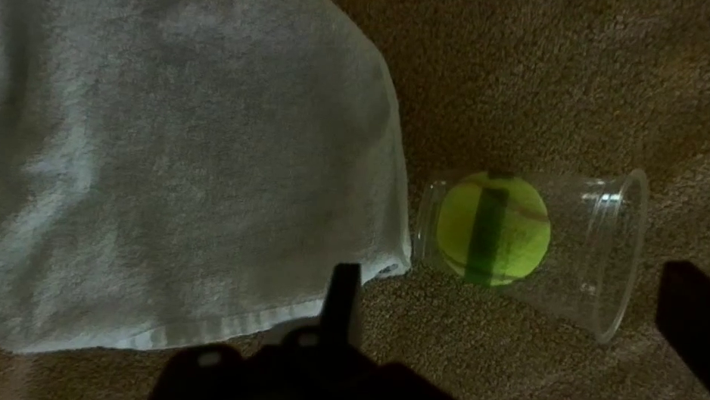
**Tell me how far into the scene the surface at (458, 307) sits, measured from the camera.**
About 354 mm.

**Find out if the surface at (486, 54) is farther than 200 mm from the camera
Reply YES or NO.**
YES.

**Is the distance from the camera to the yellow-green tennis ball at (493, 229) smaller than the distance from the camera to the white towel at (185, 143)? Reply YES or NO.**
YES.

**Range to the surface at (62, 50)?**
About 327 mm.

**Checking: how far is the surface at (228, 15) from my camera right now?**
About 321 mm.

